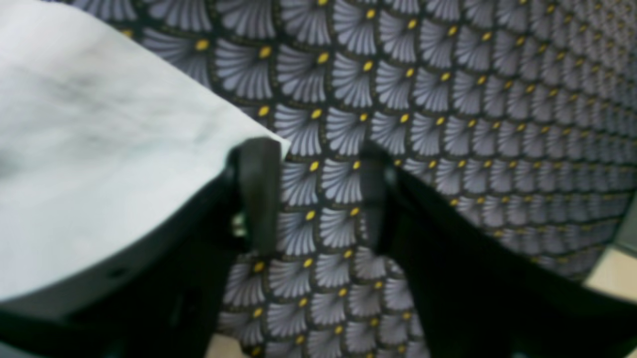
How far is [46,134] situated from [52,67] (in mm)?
26

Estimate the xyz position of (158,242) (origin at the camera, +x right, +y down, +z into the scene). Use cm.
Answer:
(-3.8, 1.5, 6.5)

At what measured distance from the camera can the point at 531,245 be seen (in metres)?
0.233

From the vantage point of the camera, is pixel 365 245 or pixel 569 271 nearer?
pixel 365 245

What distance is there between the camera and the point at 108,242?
11.9 cm

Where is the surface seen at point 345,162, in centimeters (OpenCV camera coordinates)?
(1.4, -0.9, 15.2)

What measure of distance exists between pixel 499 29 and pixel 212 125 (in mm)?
184

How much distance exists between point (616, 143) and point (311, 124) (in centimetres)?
30.3

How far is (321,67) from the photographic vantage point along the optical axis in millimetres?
135

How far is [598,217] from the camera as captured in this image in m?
0.263

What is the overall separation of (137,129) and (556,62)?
0.271 m

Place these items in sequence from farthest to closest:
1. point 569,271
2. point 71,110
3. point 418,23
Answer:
point 569,271, point 418,23, point 71,110

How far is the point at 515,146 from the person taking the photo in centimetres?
20.0

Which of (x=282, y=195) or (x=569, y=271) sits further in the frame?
(x=569, y=271)

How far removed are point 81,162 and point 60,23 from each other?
0.169 feet

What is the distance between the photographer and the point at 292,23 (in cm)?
12.5

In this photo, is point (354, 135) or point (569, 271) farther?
point (569, 271)

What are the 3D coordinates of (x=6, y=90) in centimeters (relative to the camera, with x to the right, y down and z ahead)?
(-11.3, -3.2, 9.6)

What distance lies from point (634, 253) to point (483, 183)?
23.4 cm

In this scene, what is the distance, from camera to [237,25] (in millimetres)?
118

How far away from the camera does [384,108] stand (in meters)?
0.154

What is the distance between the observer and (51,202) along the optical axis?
0.357ft

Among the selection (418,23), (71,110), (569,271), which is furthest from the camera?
(569,271)
